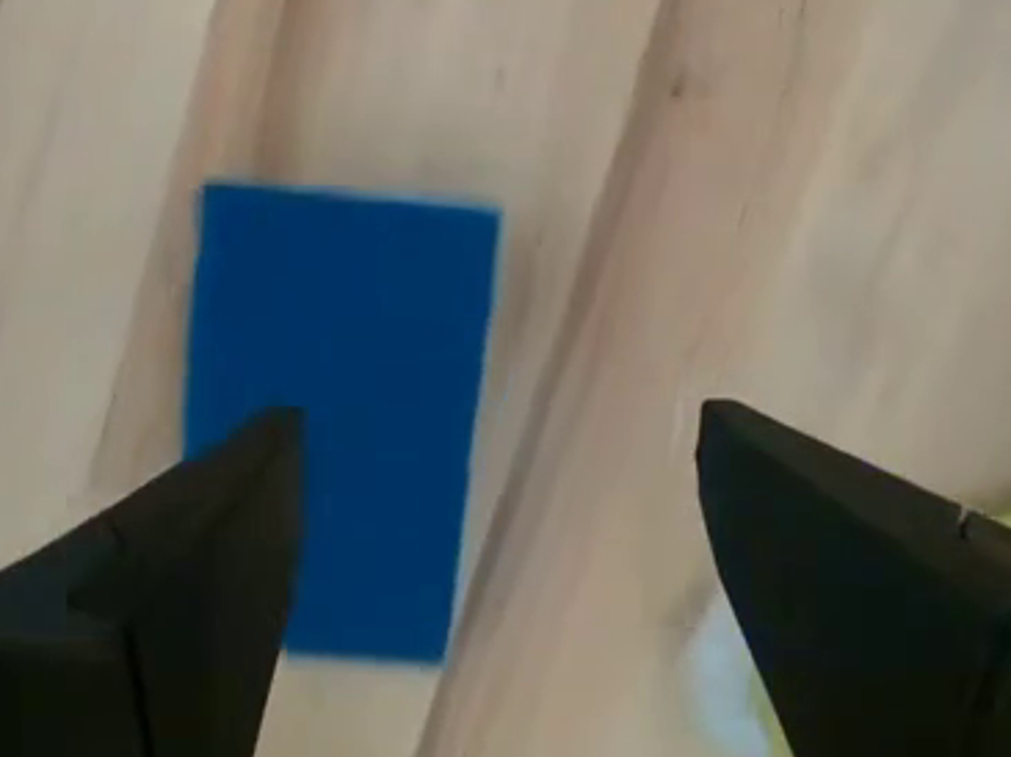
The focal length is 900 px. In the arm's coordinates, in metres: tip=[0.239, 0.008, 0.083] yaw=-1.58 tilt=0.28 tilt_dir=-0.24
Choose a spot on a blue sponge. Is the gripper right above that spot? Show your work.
Blue sponge: pixel (343, 283)
Going straight down, the gripper lands at: (450, 352)
Offset right in the image ≈ -0.023 m
Offset up in the image ≈ 0.016 m
Image right, in the arm's axes = (cos(yaw), sin(yaw)) = (cos(-1.58), sin(-1.58)) = (-0.009, -1.000)
Image up, in the arm's axes = (-sin(yaw), cos(yaw)) = (1.000, -0.009)
Move = offset right × image right + offset up × image up = -0.023 × (-0.009, -1.000) + 0.016 × (1.000, -0.009) = (0.016, 0.023) m
Goal = tip + move = (0.239, 0.008) + (0.016, 0.023) = (0.255, 0.031) m
Length of the move = √(0.016² + 0.023²) = 0.028 m
Lined up (within 0.02 m)? 0.028 ≥ 0.02, so no
